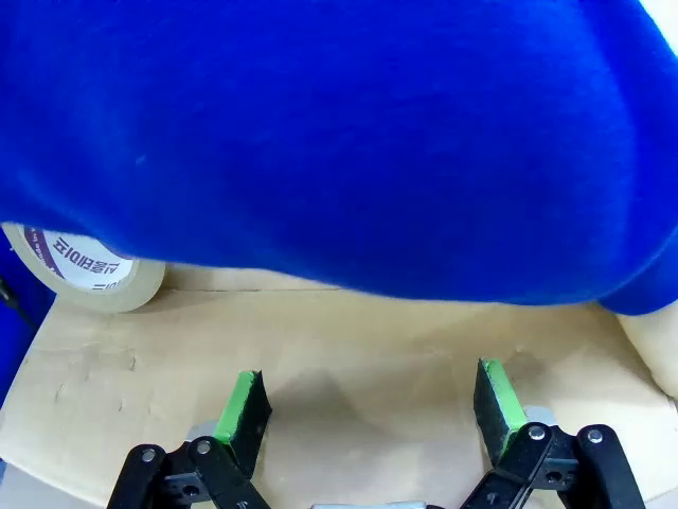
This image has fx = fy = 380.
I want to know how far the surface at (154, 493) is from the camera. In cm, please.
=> 8.7
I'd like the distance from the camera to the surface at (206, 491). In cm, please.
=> 9.2
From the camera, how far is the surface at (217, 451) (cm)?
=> 9.8
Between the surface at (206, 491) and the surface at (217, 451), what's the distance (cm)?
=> 1.3
